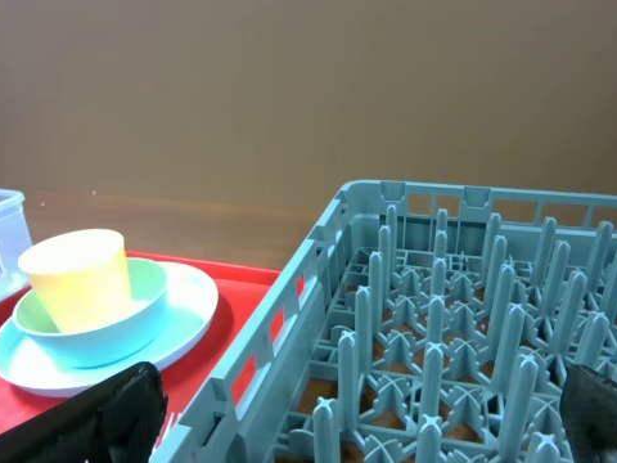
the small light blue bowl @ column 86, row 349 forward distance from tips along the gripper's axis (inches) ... 7
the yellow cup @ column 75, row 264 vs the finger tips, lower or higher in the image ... higher
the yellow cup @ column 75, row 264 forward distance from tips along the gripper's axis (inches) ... 8
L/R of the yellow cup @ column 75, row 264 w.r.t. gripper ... left
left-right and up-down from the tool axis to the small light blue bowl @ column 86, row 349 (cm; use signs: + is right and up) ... (-21, -14)
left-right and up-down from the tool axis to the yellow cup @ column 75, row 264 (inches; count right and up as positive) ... (-9, -4)
